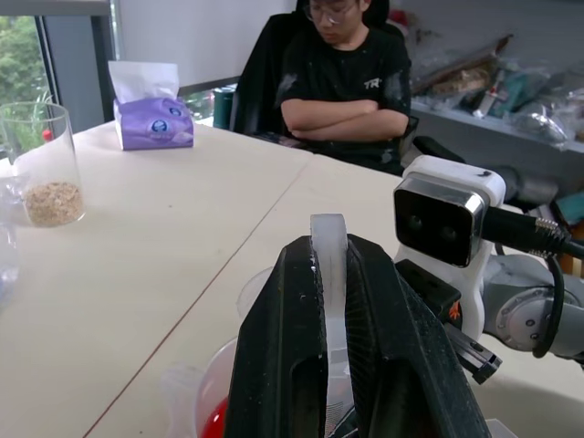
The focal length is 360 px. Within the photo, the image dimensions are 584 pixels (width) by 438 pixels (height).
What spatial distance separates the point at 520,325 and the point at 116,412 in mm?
285

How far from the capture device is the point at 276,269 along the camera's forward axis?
0.262 feet

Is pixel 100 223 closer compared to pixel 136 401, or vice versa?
pixel 136 401

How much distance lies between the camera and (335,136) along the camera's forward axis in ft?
3.564

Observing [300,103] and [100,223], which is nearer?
[100,223]

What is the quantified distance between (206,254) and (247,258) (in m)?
0.047

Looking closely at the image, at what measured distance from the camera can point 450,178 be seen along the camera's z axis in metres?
0.165

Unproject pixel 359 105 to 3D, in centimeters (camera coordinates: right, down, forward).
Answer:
(20.2, -34.5, 107.3)

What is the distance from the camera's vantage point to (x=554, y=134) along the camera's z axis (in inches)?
50.58

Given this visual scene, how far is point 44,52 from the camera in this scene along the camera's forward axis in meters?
0.757

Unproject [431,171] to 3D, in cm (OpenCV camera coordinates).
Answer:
(6.6, -2.3, 16.9)

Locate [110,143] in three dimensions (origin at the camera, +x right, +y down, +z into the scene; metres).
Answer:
(-0.310, -0.132, 0.611)

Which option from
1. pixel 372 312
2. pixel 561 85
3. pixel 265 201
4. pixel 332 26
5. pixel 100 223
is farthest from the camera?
pixel 561 85

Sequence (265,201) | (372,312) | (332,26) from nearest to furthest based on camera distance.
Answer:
(372,312) → (265,201) → (332,26)

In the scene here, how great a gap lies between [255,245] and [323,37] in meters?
0.872

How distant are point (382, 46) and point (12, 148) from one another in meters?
1.048

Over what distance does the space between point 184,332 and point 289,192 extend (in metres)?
0.296

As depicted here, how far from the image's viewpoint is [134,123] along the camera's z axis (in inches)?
22.60

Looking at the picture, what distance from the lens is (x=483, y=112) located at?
1.413 metres

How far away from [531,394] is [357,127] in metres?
0.880

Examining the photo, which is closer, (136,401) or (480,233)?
(480,233)

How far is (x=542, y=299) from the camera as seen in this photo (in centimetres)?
23.0

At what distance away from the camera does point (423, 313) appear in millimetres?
68
